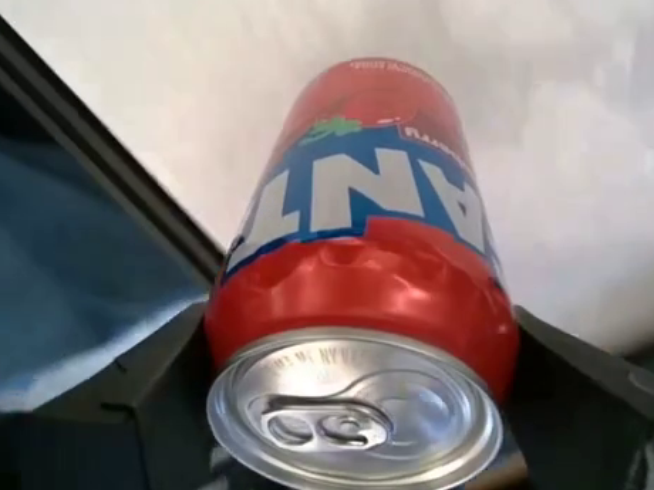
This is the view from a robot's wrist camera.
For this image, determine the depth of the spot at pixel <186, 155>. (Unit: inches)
It's 9.1 in away.
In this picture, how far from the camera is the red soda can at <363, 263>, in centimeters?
That's 7.8 cm.
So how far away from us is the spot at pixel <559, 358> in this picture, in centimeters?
7.9 cm.
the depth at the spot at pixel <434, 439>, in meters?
That's 0.088 m.
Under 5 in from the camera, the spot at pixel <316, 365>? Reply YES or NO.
YES
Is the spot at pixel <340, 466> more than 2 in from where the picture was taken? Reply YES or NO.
YES
